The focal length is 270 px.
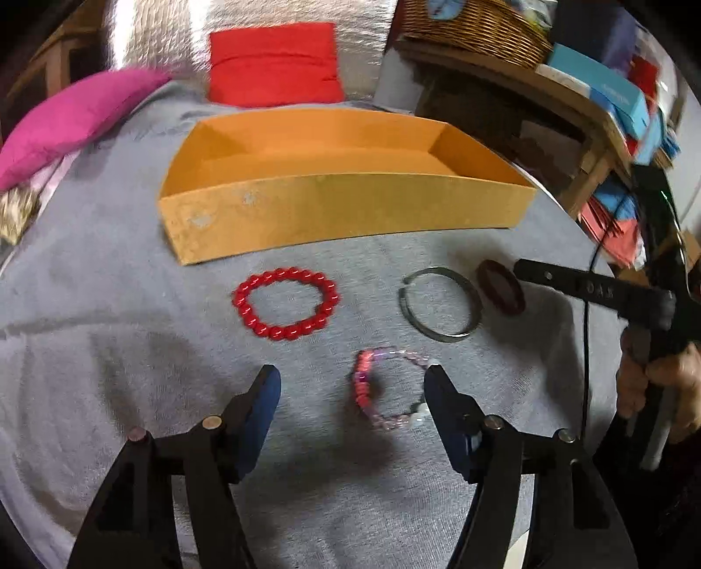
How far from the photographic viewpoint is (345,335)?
0.165 meters

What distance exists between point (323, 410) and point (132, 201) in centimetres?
31.4

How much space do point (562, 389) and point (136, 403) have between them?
300mm

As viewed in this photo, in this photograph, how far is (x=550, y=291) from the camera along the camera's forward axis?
0.225 metres

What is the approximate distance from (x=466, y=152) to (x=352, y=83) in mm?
757

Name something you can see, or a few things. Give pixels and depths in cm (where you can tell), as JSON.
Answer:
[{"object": "orange box", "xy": [341, 209], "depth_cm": 19.1}, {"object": "wicker basket", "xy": [473, 26]}, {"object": "magenta cushion", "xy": [75, 118]}, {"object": "red bead bracelet", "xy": [285, 304]}, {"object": "silver bangle", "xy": [439, 301]}, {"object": "red cushion", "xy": [274, 61]}]

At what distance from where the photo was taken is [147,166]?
275mm

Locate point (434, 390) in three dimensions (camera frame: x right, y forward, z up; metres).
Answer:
(0.034, 0.101, -0.036)

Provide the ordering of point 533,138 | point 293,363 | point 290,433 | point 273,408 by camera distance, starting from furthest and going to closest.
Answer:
point 533,138 > point 293,363 > point 290,433 > point 273,408

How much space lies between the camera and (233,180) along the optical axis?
0.843ft

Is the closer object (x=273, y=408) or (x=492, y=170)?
(x=273, y=408)

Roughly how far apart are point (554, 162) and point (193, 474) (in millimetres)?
989

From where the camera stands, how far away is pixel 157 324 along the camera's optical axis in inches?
5.89

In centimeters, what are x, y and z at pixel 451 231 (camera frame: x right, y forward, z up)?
(10.1, 24.9, 6.9)

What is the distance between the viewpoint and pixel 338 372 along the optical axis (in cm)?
15.0

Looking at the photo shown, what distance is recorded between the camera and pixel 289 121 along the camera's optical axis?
28.2 centimetres

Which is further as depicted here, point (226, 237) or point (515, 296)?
point (515, 296)

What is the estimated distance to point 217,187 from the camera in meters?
0.143
